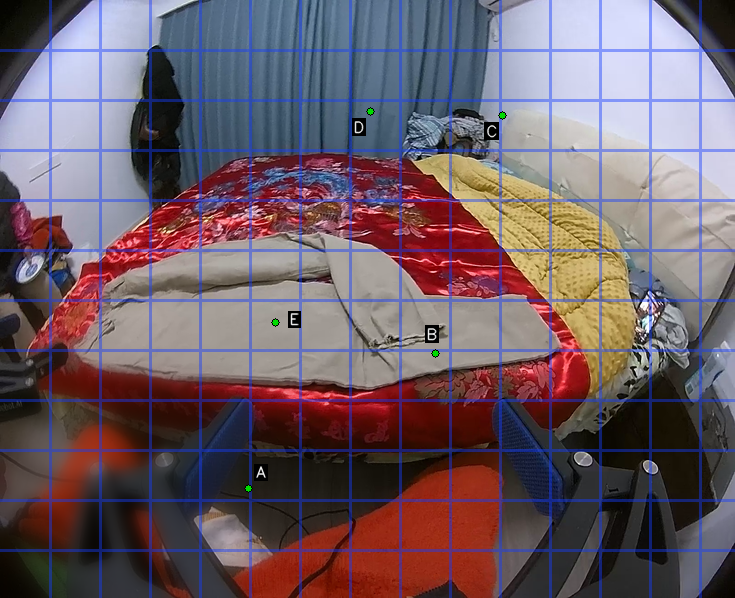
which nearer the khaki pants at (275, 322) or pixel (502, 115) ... the khaki pants at (275, 322)
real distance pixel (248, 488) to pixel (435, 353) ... 0.68 m
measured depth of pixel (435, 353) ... 0.40 m
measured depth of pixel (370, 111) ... 1.93 m
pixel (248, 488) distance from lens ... 0.65 m
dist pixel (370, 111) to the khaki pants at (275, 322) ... 2.28 m
